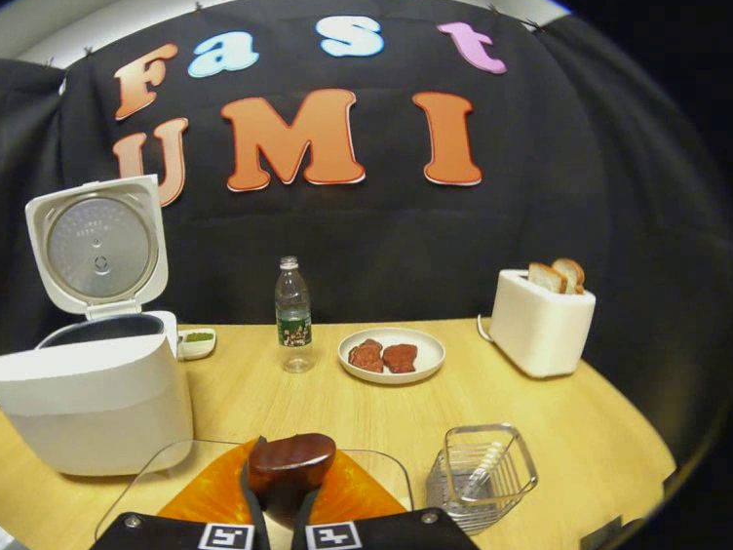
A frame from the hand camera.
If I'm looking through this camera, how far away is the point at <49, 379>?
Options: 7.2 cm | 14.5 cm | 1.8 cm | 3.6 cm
14.5 cm
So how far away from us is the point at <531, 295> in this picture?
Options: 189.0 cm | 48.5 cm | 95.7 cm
48.5 cm
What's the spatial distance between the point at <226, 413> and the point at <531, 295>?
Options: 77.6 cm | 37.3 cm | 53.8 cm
53.8 cm
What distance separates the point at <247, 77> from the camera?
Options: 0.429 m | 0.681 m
0.681 m
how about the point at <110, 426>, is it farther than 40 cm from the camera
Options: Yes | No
No
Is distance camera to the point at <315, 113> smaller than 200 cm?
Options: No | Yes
Yes
